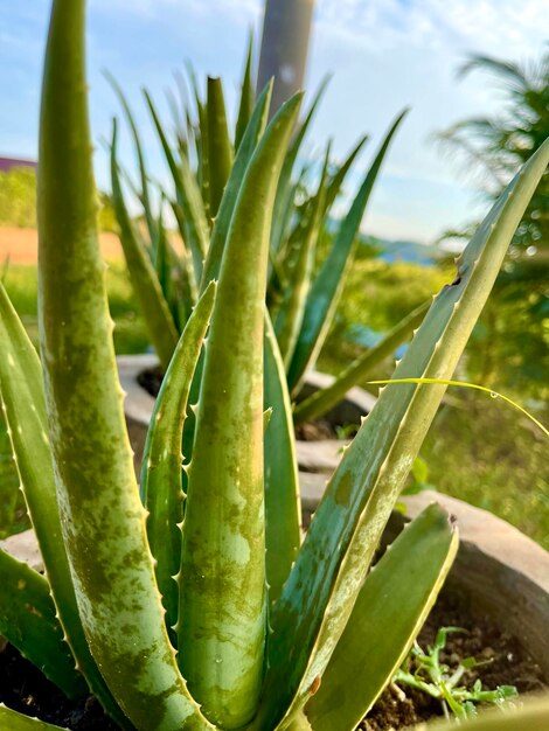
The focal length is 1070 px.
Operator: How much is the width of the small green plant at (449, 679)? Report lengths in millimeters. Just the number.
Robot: 88
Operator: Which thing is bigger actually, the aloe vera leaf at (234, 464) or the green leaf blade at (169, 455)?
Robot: aloe vera leaf
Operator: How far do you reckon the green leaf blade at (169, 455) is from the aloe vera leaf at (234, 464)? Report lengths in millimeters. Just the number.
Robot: 76
